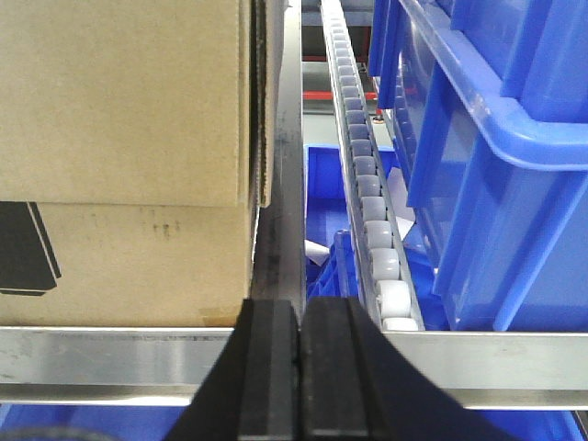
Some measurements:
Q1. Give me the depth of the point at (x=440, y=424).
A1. Approx. 6.5 centimetres

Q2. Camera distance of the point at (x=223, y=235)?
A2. Approx. 24.6 centimetres

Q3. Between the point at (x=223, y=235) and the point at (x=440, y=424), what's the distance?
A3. Approx. 19.0 centimetres

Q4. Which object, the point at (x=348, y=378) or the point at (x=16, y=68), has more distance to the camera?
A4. The point at (x=16, y=68)

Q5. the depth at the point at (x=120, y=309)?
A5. Approx. 28.1 centimetres

